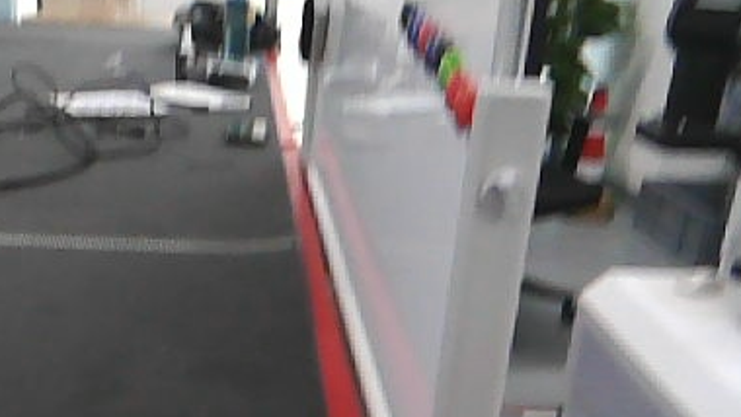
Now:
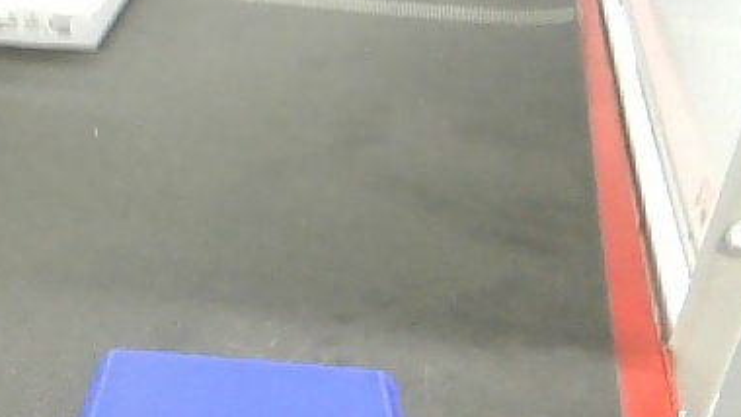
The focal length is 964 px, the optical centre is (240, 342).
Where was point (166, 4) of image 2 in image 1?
out of view
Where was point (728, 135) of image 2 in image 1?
[429, 388]
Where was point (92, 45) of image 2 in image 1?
out of view
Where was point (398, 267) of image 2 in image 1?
out of view
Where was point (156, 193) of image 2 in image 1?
out of view
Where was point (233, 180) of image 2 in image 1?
out of view
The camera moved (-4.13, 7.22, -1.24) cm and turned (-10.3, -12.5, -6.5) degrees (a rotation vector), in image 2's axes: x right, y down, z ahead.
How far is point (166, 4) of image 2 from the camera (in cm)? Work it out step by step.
In image 1: out of view, so can't triangulate
Depth by eye: about 123.8 cm
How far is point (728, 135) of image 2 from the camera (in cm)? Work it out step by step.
In image 1: (429, 388)
Lens distortion: small
Corrected for the turn = (429, 388) rotated by (10.3, 12.5, 6.5) degrees = (666, 246)
Shift in y = 246 - 135 = 111 px
Pixels from centre = 246 - 342 = -96 px
Depth = (focal length * move down - pixels from centre * move ahead) / shift = (964 * 7.22 - (-96) * (-1.24)) / 111 = (6960.08 - 119.04) / 111 = 6841.04 / 111 = 61.6 cm
